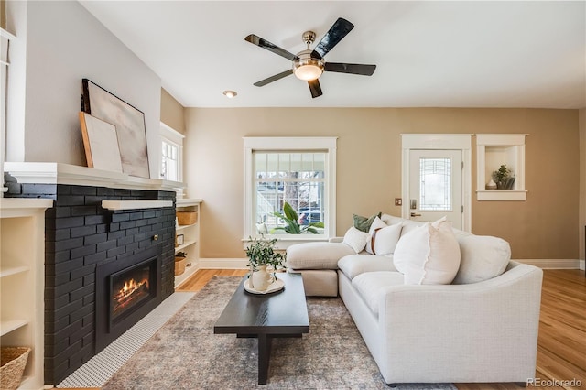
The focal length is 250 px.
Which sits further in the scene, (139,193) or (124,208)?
(139,193)

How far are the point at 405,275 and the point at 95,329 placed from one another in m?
2.23

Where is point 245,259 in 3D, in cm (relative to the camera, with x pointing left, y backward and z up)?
(76, -411, -104)

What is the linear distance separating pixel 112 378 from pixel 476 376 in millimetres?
2215

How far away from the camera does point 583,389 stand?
1522 millimetres

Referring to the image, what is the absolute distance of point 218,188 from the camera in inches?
163

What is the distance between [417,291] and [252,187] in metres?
3.11

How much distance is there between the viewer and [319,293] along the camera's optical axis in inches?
112

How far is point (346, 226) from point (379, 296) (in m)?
2.59

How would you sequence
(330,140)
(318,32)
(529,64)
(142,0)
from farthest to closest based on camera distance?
(330,140) > (529,64) > (318,32) > (142,0)

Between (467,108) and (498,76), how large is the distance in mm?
1126

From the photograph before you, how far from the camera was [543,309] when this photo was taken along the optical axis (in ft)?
8.58

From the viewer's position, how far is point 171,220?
301 cm

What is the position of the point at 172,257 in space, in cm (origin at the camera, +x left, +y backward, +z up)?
(142, -301, -74)

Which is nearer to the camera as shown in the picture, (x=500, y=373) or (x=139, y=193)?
(x=500, y=373)

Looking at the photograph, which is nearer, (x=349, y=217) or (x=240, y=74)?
(x=240, y=74)

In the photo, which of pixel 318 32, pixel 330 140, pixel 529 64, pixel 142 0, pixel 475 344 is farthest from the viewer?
pixel 330 140

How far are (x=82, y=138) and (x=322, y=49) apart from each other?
2015mm

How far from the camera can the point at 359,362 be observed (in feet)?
5.71

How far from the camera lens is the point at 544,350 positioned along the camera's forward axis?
1.91 m

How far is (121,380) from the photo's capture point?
1.58m

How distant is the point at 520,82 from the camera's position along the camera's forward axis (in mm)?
3201

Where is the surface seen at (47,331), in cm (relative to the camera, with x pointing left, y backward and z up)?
(145, -150, -81)
